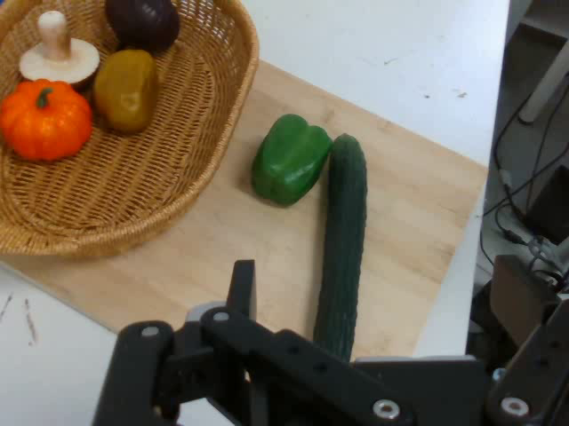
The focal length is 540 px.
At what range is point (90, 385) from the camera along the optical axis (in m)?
0.45

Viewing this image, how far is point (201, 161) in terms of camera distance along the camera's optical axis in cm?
55.9

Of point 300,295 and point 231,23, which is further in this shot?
point 231,23

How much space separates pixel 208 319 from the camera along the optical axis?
0.14 metres

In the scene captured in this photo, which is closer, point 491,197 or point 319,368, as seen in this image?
point 319,368

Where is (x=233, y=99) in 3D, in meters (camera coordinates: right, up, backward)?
(-0.056, 0.123, -0.587)

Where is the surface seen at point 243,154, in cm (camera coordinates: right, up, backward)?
(-4.5, 6.3, -58.2)

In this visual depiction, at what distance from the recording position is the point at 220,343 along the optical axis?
5.00 inches

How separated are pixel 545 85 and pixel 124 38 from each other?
157.0 cm

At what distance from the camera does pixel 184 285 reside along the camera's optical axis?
0.50 m

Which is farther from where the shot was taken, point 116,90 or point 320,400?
point 116,90

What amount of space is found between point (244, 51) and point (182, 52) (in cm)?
9.1

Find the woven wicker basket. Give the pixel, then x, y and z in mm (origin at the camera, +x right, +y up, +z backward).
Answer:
(192, 169), at (-95, 44, -554)

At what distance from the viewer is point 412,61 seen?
691 mm

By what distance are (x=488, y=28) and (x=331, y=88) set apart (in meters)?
0.26

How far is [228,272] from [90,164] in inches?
7.14

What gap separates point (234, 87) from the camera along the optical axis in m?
0.60

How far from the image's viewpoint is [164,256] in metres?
0.51
